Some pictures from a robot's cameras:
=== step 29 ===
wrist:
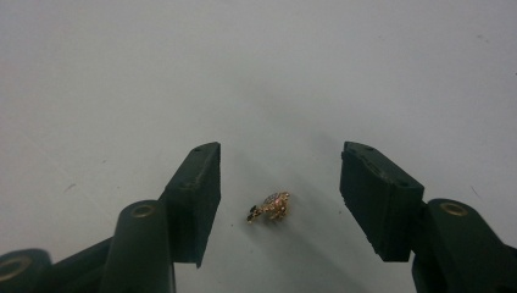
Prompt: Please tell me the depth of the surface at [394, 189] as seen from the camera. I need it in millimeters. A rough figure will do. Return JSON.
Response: {"result_mm": 68}

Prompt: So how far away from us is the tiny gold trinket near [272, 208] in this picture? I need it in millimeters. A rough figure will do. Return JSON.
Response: {"result_mm": 115}

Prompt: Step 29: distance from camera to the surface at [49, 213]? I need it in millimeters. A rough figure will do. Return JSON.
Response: {"result_mm": 122}

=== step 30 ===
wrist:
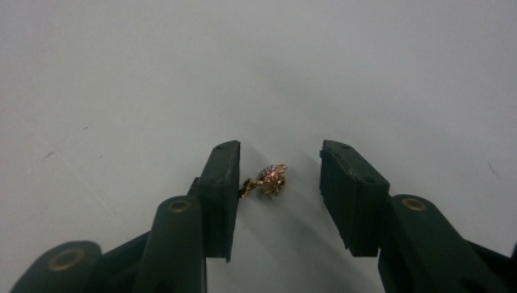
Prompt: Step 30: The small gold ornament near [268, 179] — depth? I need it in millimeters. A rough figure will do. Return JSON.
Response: {"result_mm": 105}

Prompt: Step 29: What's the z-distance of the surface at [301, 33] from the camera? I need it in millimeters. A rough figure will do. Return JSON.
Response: {"result_mm": 163}

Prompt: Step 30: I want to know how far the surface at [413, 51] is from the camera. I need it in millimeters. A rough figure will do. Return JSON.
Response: {"result_mm": 130}

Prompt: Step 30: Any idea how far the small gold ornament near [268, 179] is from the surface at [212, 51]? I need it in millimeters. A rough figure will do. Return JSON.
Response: {"result_mm": 71}

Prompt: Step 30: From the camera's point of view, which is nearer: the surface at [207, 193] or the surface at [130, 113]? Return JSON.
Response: {"result": "surface at [207, 193]"}

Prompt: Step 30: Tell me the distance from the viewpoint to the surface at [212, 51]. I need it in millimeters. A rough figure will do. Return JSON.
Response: {"result_mm": 132}

